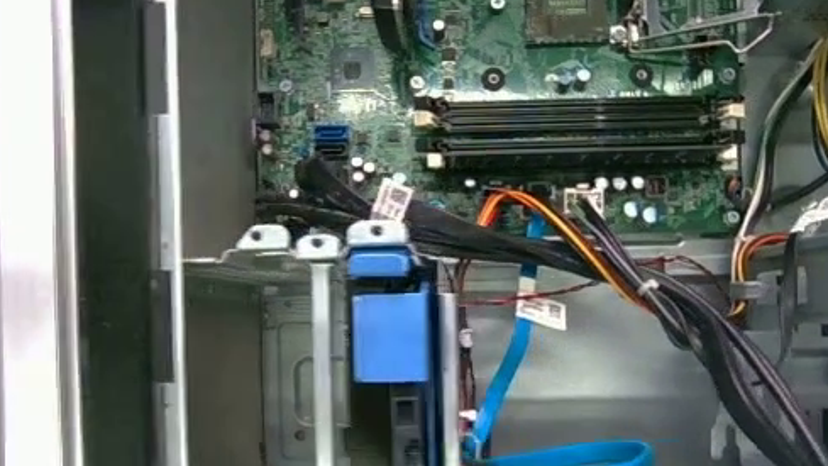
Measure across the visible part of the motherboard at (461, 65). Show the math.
Real size ≈ 24.5 cm
Opposite edges: (258, 64), (741, 68)
Size in pixels = sqrt((741 - 258)^2 + (68 - 64)^2) = 483 px
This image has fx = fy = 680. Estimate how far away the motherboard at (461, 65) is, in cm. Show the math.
Distance = focal length * real size / size in pixels = 680 * 24.5 / 483 = 34.5 cm
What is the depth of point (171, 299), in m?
0.191
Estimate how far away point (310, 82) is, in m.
0.341
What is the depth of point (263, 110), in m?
0.334
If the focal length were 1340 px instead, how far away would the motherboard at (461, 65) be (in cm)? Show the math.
Distance = focal length * real size / size in pixels = 1340 * 24.5 / 483 = 68.0 cm
